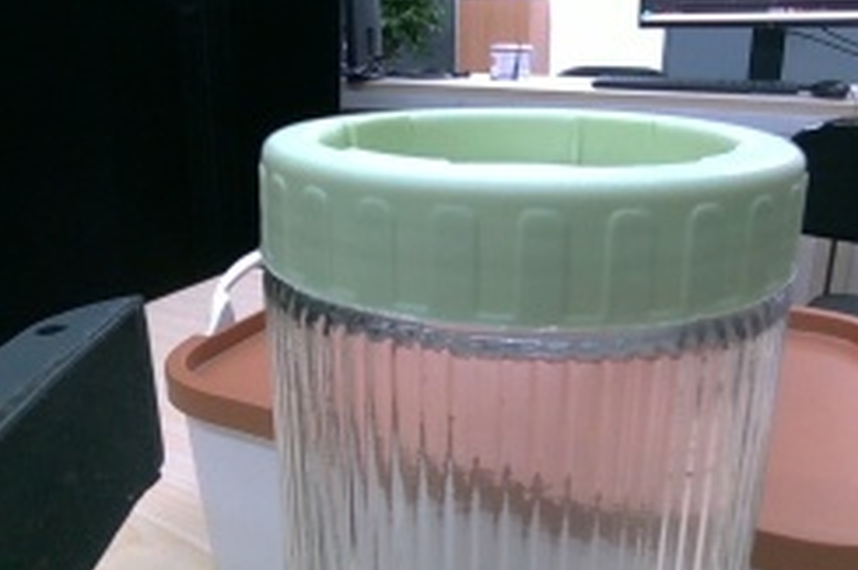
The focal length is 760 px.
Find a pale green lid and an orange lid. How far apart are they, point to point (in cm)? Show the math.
Pale green lid: at (565, 218), depth ≈ 8.0 cm
Orange lid: at (842, 522), depth ≈ 19.6 cm
Offset across the image ≈ 11.3 cm
Depth offset = 19.6 − 8.0 = 11.6 cm
Total distance = √(offset across the image² + depth offset²) = √(11.3² + 11.6²) = 16.2 cm
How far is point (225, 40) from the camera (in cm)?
156.6
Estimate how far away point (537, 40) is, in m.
4.426
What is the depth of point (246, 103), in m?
1.615
